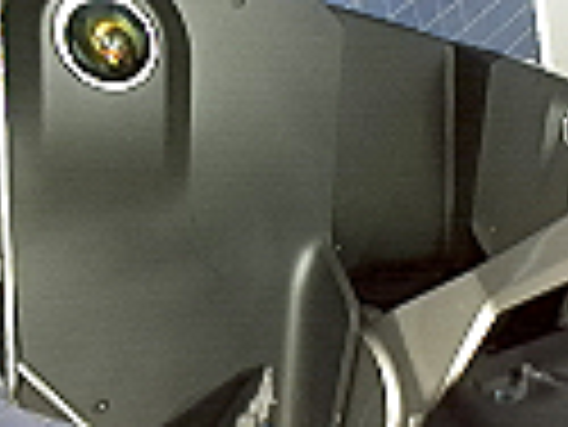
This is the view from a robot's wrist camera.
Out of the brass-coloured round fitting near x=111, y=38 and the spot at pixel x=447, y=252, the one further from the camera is the spot at pixel x=447, y=252.
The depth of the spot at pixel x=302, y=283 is 33.6 cm.
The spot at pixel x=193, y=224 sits 29.2 cm from the camera.
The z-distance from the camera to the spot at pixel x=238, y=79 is 28.9 cm.
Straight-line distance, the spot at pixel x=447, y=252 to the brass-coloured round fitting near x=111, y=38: 39.7 cm.
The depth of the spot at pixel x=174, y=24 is 26.2 cm.
